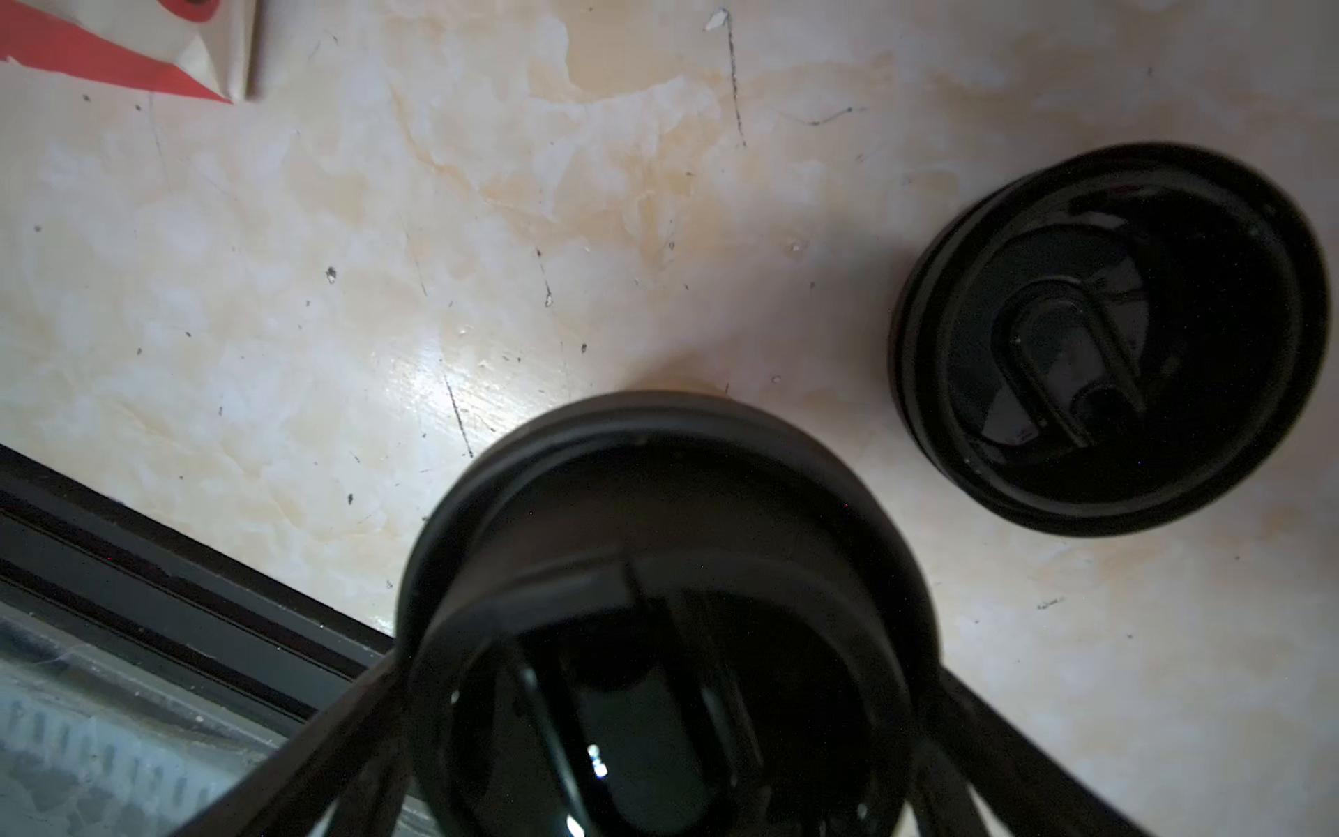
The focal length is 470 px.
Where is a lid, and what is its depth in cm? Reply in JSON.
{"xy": [1109, 329], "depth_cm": 13.0}
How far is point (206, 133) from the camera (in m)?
0.153
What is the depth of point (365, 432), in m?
0.173
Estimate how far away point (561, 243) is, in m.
0.153
